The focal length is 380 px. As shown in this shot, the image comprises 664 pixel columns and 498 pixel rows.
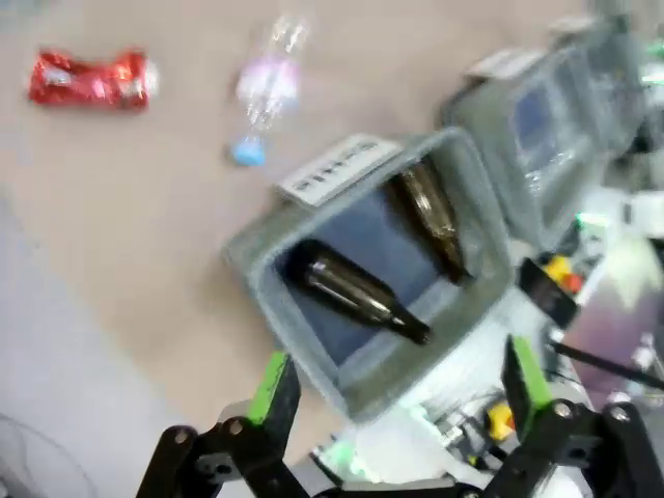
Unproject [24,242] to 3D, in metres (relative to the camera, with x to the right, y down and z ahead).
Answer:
(-0.299, -0.012, 0.279)

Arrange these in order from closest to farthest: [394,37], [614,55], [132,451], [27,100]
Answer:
[27,100] → [132,451] → [394,37] → [614,55]

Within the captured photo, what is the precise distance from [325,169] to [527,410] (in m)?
0.31

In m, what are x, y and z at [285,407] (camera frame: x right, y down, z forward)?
(-0.016, 0.051, 0.119)

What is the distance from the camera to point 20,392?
29.7 cm

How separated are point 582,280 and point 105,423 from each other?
1.12 meters

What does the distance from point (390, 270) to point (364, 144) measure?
0.514ft

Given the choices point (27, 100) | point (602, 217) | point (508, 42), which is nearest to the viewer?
point (27, 100)

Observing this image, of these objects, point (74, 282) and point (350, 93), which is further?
point (350, 93)

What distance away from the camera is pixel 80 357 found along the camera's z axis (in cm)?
32.3

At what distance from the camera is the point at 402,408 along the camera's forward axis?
663 mm

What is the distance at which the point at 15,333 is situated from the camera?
291 mm

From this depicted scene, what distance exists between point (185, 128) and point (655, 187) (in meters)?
1.91

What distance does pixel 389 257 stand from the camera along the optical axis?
17.74 inches

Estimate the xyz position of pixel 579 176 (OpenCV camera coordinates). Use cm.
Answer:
(42.5, -13.4, 54.1)

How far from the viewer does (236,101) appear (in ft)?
1.15

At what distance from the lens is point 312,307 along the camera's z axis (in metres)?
0.41

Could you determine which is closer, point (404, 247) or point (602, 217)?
point (404, 247)

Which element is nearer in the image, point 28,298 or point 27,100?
point 27,100

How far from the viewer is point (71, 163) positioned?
28.9 cm

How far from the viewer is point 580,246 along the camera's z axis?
2.797 ft

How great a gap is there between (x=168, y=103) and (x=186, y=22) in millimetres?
90

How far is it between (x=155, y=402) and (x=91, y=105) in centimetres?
31.4
